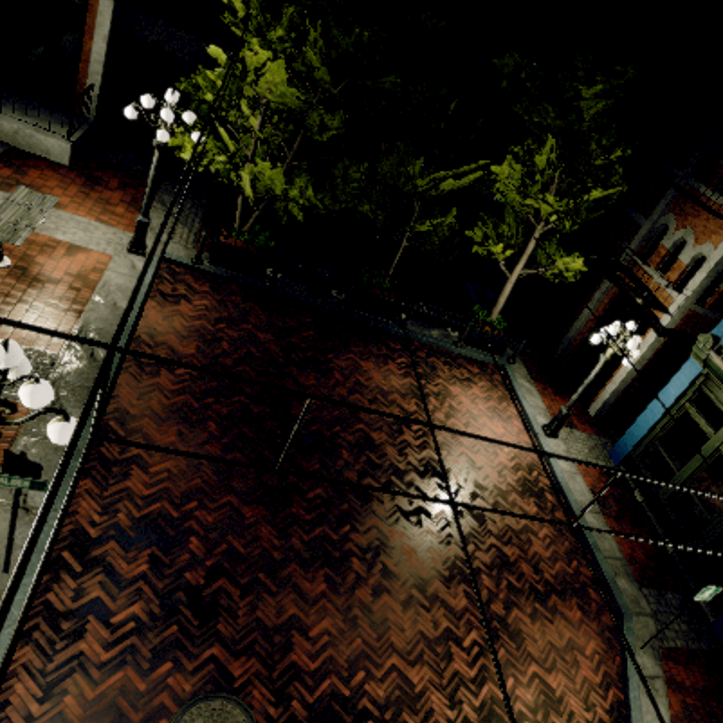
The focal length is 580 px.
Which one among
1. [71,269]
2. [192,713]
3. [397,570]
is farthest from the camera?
[71,269]

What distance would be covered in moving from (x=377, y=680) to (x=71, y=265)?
991 centimetres

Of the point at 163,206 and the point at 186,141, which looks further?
the point at 163,206

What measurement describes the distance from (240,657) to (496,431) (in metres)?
8.45

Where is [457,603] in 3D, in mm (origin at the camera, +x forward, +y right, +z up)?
(9422, 1622, -4042)

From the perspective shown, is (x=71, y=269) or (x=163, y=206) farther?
(x=163, y=206)

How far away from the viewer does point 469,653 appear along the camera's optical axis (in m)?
8.74

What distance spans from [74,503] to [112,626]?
1.92m

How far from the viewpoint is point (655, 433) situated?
551 inches

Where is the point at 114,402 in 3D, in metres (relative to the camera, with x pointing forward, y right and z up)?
(10.18, -4.05, -0.71)

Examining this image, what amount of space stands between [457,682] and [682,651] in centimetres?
519

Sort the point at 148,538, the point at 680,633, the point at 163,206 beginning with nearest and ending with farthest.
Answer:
the point at 148,538 < the point at 680,633 < the point at 163,206

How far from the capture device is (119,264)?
13232 millimetres

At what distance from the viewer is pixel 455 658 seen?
28.1 ft

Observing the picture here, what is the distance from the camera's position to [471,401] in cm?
1478

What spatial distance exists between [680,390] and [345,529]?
30.0 ft

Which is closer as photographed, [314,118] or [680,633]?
[680,633]

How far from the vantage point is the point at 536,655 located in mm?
9153

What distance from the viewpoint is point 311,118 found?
13.2 metres

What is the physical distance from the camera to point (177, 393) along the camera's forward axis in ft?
35.8

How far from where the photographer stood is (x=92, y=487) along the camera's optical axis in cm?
874

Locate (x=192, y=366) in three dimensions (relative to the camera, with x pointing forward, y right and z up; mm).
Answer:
(2732, -752, -29)

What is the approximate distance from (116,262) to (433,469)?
8161 mm
